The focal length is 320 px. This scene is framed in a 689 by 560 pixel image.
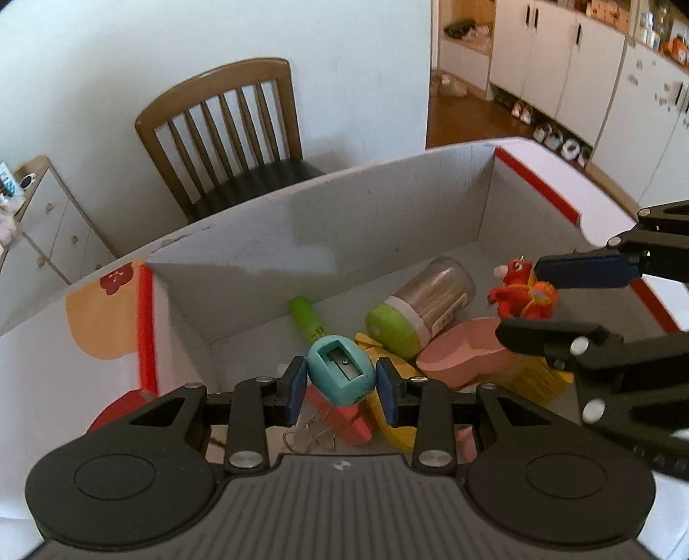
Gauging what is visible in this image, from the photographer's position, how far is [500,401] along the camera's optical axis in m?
0.09

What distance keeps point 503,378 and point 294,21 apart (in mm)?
959

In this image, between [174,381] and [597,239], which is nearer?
[174,381]

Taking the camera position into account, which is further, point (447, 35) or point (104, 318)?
point (447, 35)

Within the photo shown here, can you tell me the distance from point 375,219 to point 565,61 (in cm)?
207.7

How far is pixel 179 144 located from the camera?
2.541 feet

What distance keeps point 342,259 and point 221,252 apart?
0.10 meters

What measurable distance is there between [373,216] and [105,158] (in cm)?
92.7

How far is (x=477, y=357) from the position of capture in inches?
7.31

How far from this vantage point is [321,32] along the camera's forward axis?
2.363ft

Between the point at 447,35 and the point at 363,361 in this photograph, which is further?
the point at 447,35

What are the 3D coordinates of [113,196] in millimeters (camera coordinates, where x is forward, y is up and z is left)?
(815, 288, 723)

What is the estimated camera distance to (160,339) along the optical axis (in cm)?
15.9

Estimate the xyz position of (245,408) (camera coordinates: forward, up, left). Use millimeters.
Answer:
(86, -35, 27)

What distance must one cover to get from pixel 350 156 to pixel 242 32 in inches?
24.12

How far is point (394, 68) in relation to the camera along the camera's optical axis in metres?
0.90

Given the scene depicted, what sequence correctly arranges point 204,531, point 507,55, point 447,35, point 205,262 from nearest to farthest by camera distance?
point 204,531
point 205,262
point 507,55
point 447,35

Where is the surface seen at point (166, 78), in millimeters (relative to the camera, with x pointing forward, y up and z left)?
(643, 564, 473)

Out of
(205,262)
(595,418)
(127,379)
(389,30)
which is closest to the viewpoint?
(595,418)

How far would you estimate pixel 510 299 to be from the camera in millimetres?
139

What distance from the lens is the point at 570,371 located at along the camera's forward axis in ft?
0.30

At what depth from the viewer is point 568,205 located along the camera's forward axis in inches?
6.80

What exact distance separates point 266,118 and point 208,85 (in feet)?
0.72
